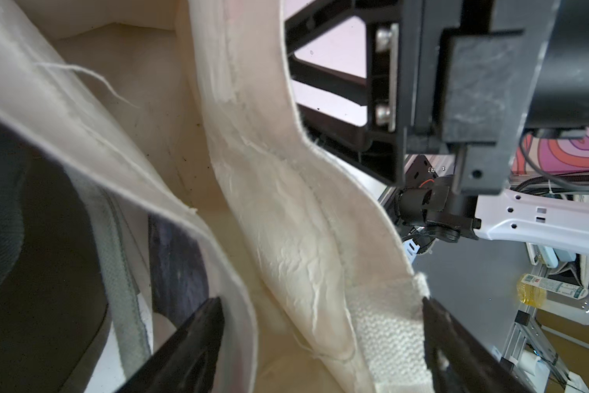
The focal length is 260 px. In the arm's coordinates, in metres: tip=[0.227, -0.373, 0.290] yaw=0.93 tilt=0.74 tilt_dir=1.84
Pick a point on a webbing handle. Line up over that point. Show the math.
Webbing handle: pixel (385, 320)
Going straight down, the gripper lands at: (215, 227)
Error right in the picture: about 0.022 m
Error up in the picture: about -0.004 m
Picture right, in the arm's axes = (cos(yaw), sin(yaw)) = (cos(0.93), sin(0.93)) = (0.598, 0.802)
Picture up, in the arm's axes = (-sin(yaw), cos(yaw)) = (-0.802, 0.598)
Move = error right * picture right + error up * picture up = 0.022 * (0.598, 0.802) + (-0.004) * (-0.802, 0.598) = (0.016, 0.015) m
Target = tip + move = (0.227, -0.373) + (0.016, 0.015) = (0.243, -0.358) m
Distance to move = sqrt(0.016^2 + 0.015^2) = 0.022 m
Already lined up (within 0.02 m)? 0.022 >= 0.02, so no
